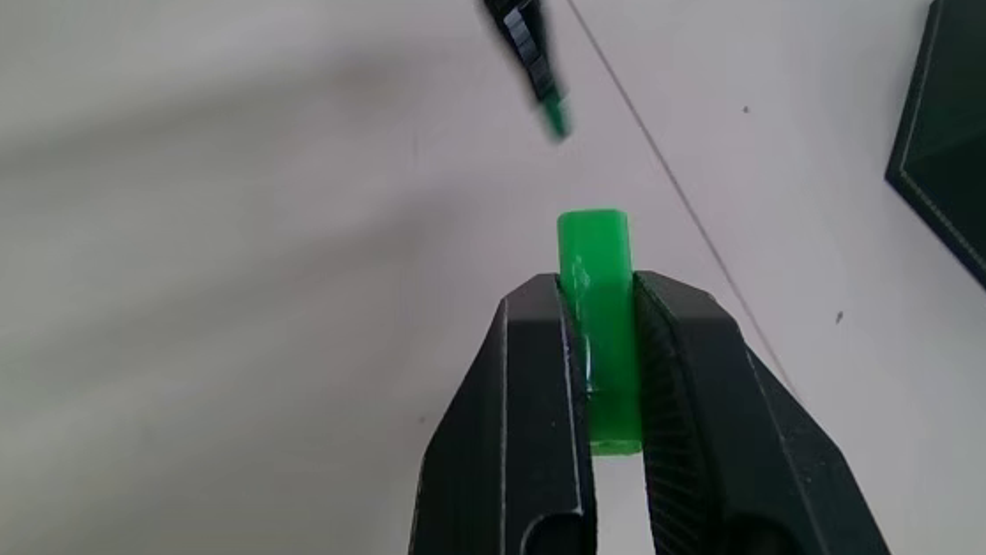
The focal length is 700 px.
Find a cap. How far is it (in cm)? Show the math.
Pixel: (598, 283)
Endpoints: (590, 208), (614, 453)
Apparent span = sqrt((614 - 590)**2 + (453 - 208)**2) = 246 px
Real span ~ 3.3 cm
Distance from the camera = focal length * real span / apparent span = 700 * 3.3 / 246 = 9.4 cm
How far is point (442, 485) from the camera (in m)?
0.063
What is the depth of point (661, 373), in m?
0.075
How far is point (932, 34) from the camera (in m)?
0.451
